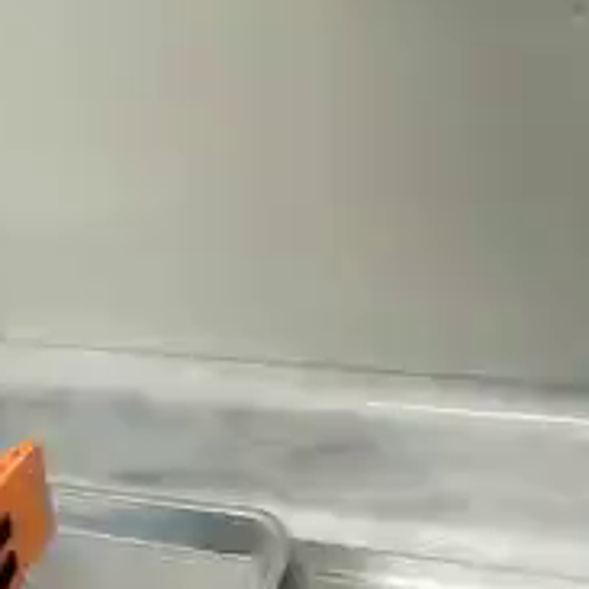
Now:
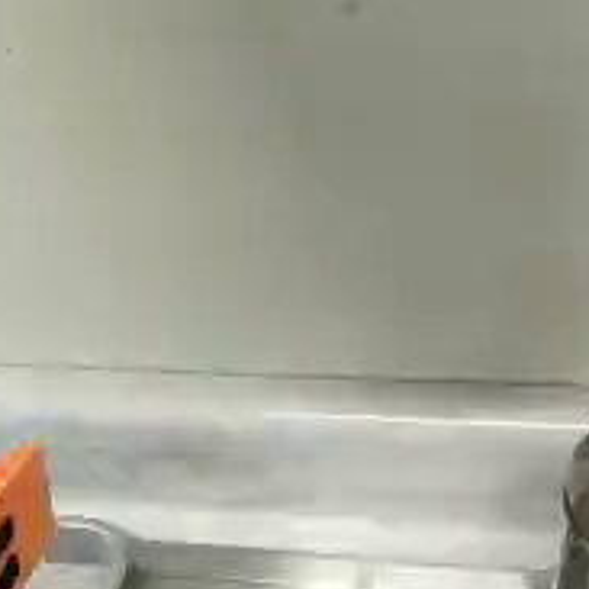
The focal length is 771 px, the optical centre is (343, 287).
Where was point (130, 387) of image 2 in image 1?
[312, 381]
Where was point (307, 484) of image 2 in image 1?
[472, 490]
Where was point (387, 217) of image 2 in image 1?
[585, 211]
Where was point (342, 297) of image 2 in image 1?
[529, 295]
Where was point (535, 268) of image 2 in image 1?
out of view
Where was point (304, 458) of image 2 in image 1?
[473, 460]
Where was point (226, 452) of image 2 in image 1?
[398, 450]
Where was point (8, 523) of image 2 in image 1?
on the gripper
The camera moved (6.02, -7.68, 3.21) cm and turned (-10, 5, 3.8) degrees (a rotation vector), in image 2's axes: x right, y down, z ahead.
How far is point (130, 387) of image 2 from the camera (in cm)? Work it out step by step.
Match in image 1: (312, 381)
Lens distortion: small
Corrected for the turn = (312, 381) rotated by (10, -5, -3.8) degrees = (246, 250)
Parallax in y = 250 - 387 = -137 px
Pixels from centre = 250 - 287 = -37 px
Depth = (focal length * move down - pixels from centre * move ahead) / parallax = (771 * (-7.68) - (-37) * 3.21) / (-137) = (-5921.28 - (-118.77)) / (-137) = -5802.51 / (-137) = 42.4 cm
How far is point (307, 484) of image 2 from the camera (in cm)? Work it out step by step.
Match in image 1: (472, 490)
Lens distortion: small
Corrected for the turn = (472, 490) rotated by (10, -5, -3.8) degrees = (409, 343)
Parallax in y = 343 - 484 = -141 px
Pixels from centre = 343 - 287 = 56 px
Depth = (focal length * move down - pixels from centre * move ahead) / parallax = (771 * (-7.68) - 56 * 3.21) / (-141) = (-5921.28 - 179.76) / (-141) = -6101.04 / (-141) = 43.3 cm
